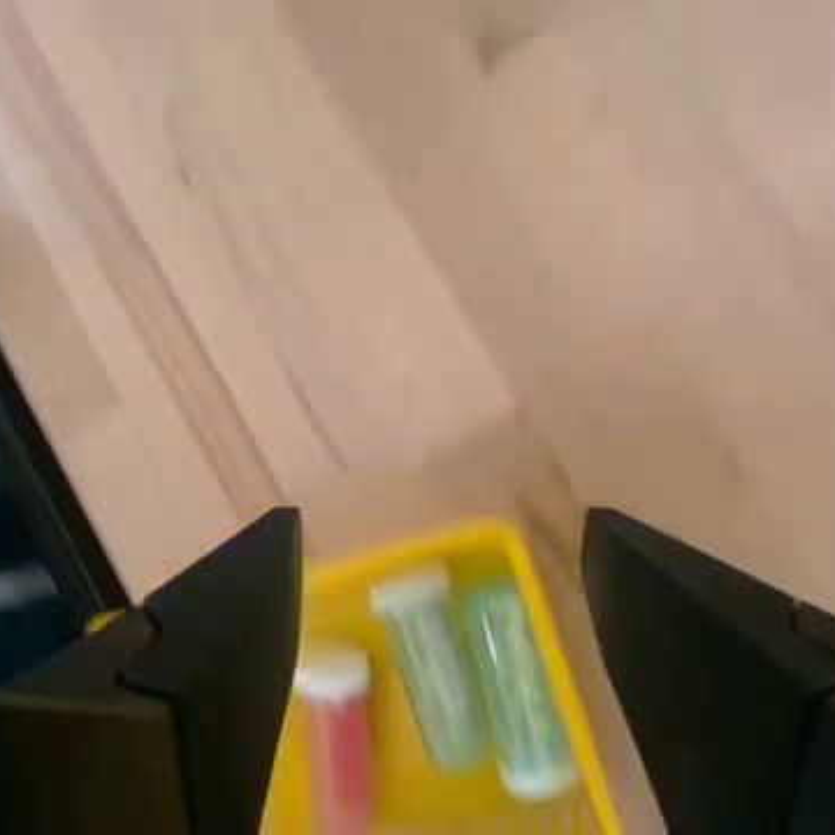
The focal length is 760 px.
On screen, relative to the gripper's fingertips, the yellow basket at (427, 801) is lower.
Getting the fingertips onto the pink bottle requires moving 1 in left, 5 in down and 5 in forward.
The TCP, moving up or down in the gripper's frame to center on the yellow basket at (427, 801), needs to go 7 in down.
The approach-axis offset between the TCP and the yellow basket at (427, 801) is 4 in.
